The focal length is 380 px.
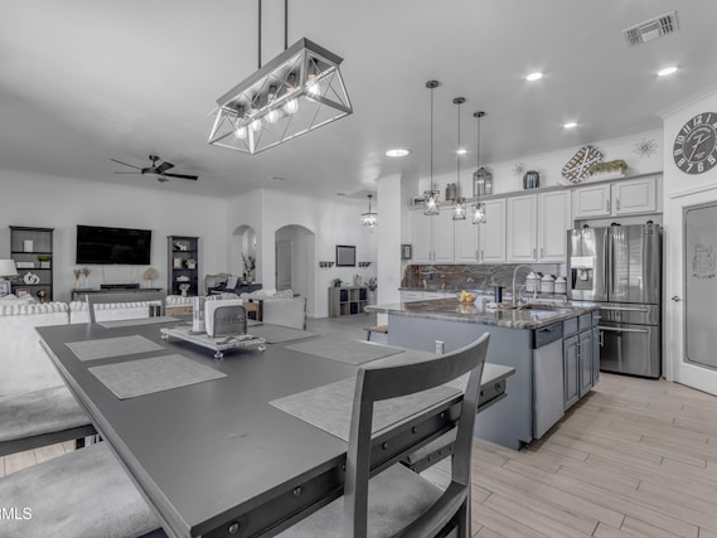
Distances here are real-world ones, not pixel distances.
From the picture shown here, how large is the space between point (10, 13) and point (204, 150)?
9.68ft

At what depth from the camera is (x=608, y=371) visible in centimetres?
459

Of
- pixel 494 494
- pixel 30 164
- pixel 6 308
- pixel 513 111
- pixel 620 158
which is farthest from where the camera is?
pixel 30 164

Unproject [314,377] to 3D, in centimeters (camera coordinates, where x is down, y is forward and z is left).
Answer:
(35, 123, 15)

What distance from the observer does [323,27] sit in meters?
2.56

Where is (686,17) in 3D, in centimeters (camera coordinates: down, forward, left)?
(-169, 261, -220)

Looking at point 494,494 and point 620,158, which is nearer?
point 494,494

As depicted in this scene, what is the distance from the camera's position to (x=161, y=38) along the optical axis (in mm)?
2655

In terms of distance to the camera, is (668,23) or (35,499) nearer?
(35,499)

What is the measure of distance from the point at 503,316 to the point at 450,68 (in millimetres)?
2063

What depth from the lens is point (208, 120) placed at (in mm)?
4198

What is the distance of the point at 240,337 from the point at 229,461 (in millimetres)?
974

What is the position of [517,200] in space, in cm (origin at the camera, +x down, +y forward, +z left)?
(-103, 580, -240)

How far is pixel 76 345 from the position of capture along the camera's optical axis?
1.64 metres

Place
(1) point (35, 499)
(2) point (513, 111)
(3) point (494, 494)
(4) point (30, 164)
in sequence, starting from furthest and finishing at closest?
(4) point (30, 164), (2) point (513, 111), (3) point (494, 494), (1) point (35, 499)

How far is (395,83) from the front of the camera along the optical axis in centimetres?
339

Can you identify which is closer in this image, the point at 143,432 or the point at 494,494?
the point at 143,432

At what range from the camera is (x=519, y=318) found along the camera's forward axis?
2765 mm

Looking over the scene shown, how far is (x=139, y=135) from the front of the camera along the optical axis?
4.59 m

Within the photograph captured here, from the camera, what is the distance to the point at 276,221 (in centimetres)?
811

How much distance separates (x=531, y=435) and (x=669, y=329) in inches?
114

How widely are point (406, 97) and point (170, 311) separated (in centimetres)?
350

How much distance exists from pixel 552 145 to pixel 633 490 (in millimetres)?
4398
